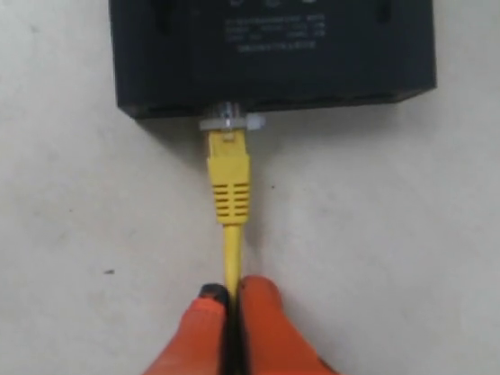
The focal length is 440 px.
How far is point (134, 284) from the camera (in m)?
0.14
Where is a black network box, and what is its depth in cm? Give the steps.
Position in the image: (189, 56)
Endpoints: (114, 59), (434, 59)
Span in pixels = 434 - 114 = 320 px
True span ≈ 8.2 cm
Distance from the camera = focal length · true span / span in pixels = 440 · 8.2 / 320 = 11.3 cm
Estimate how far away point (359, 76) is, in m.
0.12
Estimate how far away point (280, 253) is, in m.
0.14
